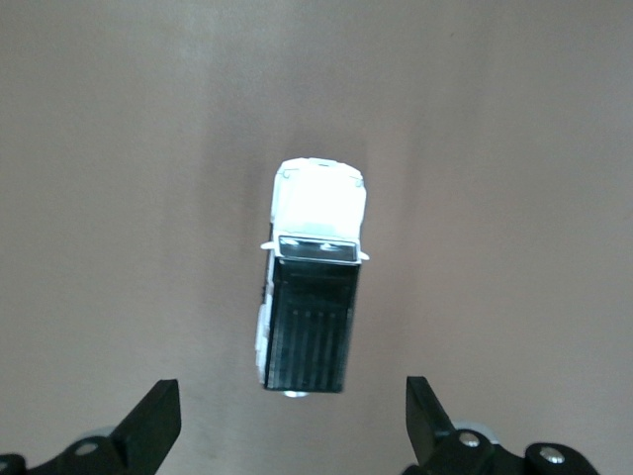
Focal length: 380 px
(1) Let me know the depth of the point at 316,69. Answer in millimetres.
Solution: Around 218 millimetres
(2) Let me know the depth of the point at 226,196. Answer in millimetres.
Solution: Around 223 millimetres
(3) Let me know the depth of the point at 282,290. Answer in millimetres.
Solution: Around 191 millimetres
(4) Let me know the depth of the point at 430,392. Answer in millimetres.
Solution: Around 135 millimetres
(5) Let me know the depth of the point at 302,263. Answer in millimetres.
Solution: Around 190 millimetres
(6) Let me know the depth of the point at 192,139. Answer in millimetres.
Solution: Around 215 millimetres
